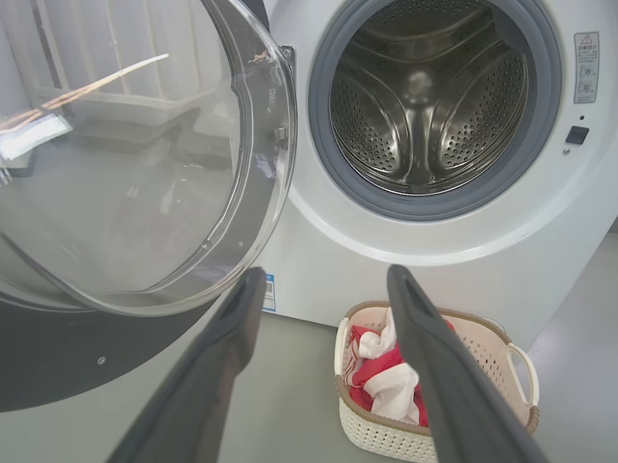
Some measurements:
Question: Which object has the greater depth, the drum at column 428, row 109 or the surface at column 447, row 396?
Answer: drum at column 428, row 109

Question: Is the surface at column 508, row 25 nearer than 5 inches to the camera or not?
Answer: nope

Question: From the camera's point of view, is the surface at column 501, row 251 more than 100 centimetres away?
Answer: nope

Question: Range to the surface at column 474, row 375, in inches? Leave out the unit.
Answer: 2

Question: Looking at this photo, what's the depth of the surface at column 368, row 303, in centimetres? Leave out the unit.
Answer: 56

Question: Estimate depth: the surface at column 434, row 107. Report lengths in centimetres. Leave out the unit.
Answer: 64

